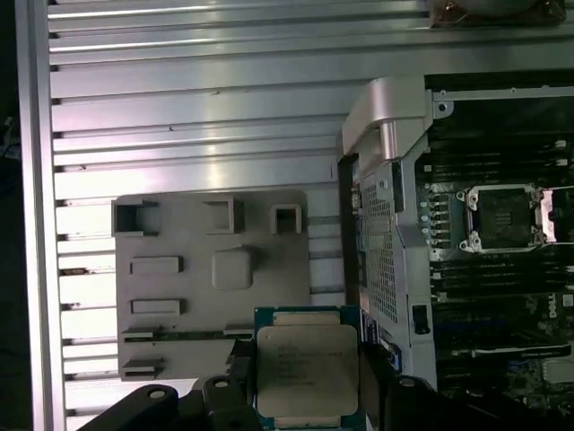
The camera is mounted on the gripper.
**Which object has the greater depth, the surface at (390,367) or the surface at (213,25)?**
The surface at (213,25)

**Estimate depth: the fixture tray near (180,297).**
40.0 cm

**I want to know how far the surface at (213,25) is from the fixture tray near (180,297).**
32.1 cm

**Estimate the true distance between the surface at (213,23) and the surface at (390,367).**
42.8 cm

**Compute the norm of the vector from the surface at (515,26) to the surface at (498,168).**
18.4 cm

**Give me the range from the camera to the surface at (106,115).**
41.3 cm

